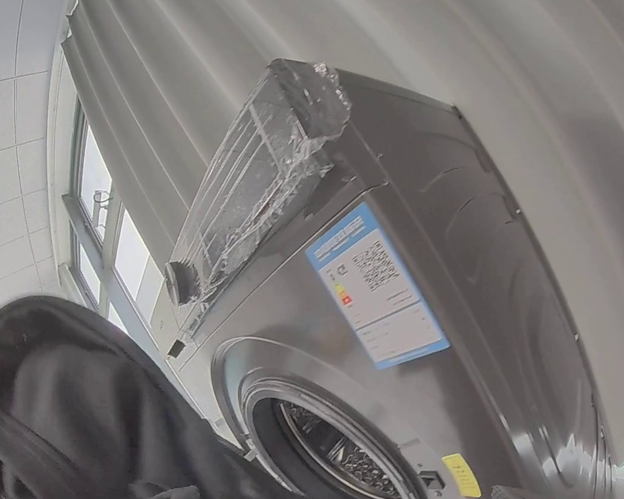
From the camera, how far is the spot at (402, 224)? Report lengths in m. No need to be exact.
I'd say 0.20 m.
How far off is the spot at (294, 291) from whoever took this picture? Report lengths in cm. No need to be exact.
27 cm from the camera.
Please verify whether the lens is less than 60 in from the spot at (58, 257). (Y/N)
N
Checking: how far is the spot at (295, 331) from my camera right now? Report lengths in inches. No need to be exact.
About 11 in.
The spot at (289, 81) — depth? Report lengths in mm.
It's about 219 mm away.
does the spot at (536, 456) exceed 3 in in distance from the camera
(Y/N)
Y
